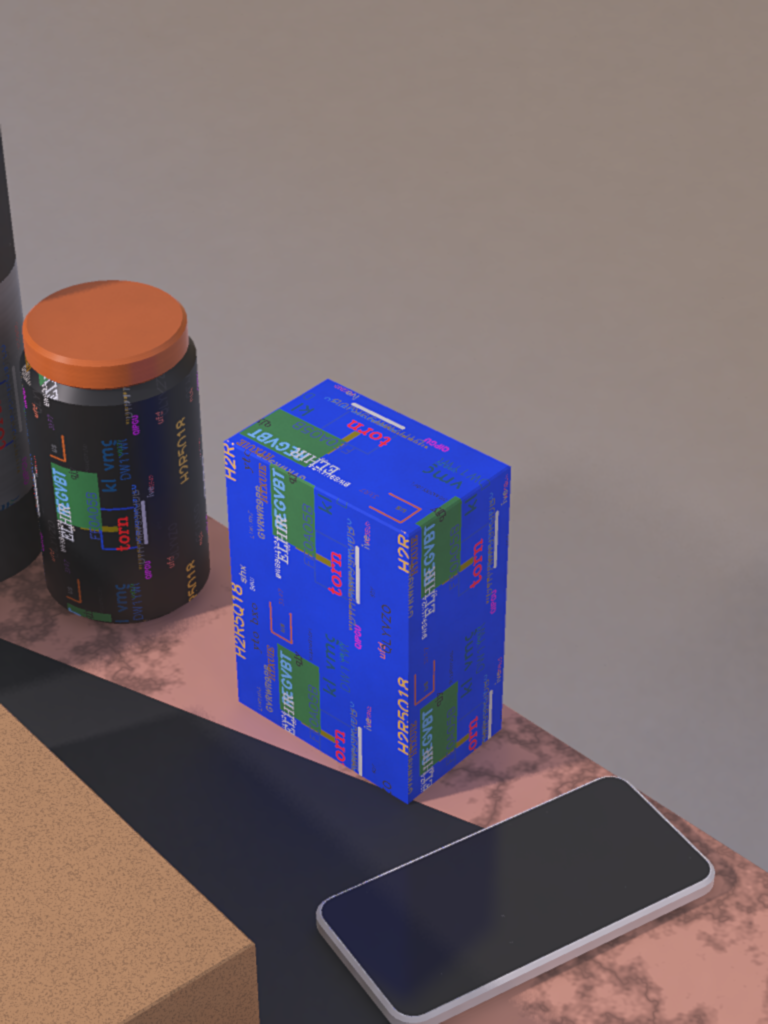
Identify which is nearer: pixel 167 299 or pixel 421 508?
pixel 421 508

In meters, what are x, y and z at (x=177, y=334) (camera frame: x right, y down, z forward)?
(-0.090, -0.078, 0.950)

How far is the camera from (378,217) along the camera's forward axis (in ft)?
10.374

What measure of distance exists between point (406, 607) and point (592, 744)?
4.651 feet

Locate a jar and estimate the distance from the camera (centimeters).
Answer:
[116, 450], 95.4 centimeters

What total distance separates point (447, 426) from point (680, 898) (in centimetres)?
187.3

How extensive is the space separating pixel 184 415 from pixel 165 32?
284.9 cm

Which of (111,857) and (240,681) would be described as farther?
(240,681)

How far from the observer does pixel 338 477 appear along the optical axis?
867mm

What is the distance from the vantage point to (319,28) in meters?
3.705

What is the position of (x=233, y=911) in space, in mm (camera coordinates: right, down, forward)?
(-60, 160, 870)

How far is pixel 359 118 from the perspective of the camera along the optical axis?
11.236ft

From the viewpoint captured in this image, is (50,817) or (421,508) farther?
(421,508)

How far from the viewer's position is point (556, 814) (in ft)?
2.961

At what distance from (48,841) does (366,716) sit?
0.175 metres

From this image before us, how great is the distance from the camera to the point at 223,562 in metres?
1.057

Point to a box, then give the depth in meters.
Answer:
[369,584], 0.866 meters

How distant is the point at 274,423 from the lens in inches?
35.36

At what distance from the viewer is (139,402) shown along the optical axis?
0.943m
